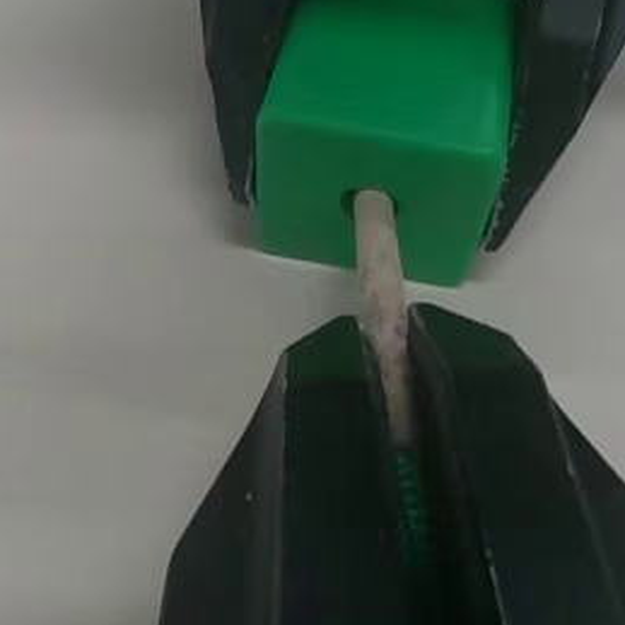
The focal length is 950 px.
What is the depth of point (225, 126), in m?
0.12
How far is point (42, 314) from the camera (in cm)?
12.2
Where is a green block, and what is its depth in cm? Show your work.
Pixel: (389, 88)
Opposite edges: (266, 101), (506, 143)
Size in pixels = √((506 - 266)² + (143 - 101)²) = 244 px
Actual size ≈ 2.7 cm
Distance from the camera = focal length · actual size / size in pixels = 950 · 2.7 / 244 = 10.5 cm
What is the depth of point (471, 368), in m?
0.08
